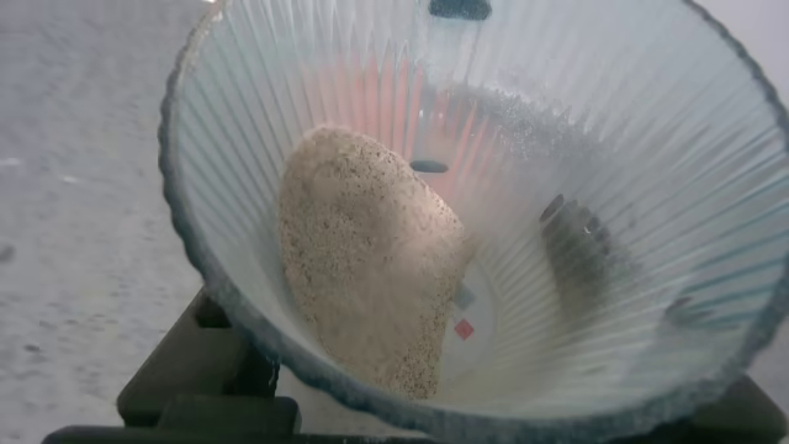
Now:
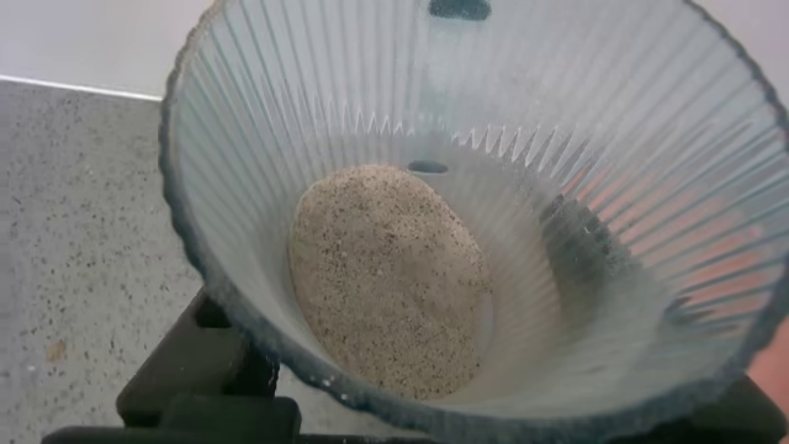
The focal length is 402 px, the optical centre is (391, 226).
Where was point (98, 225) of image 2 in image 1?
out of view
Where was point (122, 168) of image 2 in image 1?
out of view
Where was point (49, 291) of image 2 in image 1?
out of view
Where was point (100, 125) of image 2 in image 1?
out of view
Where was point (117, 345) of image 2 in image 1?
out of view
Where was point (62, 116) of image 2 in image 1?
out of view
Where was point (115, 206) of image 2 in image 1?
out of view
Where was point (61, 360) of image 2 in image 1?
out of view
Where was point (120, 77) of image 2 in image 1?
out of view
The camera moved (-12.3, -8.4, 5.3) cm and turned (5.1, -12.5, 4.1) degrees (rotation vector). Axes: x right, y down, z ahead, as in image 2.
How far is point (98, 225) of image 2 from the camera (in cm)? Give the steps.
Match in image 1: out of view, so can't triangulate
Depth by eye ≈ 26.8 cm
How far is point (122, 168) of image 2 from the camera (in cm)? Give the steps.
Match in image 1: out of view, so can't triangulate
Depth by eye ≈ 29.2 cm
